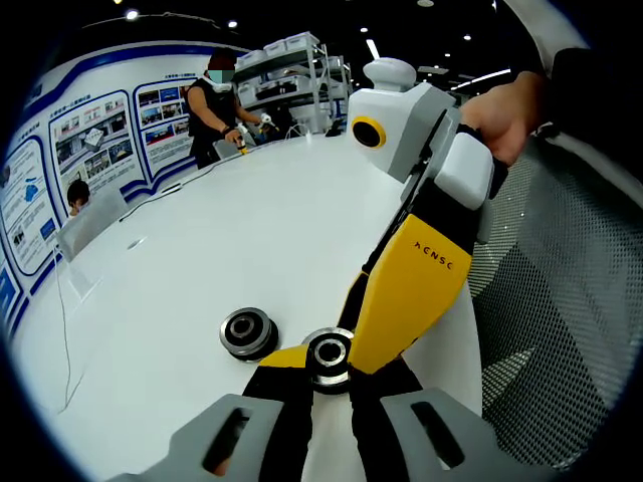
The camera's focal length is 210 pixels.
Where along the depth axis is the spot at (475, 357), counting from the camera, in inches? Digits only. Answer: 4.2
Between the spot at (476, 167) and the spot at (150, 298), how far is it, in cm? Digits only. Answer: 33.0
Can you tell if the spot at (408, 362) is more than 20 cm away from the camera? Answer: no
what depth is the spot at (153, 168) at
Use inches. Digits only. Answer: 60.5
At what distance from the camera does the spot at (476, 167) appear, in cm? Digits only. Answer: 7.0
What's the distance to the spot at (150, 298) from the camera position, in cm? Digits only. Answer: 19.5
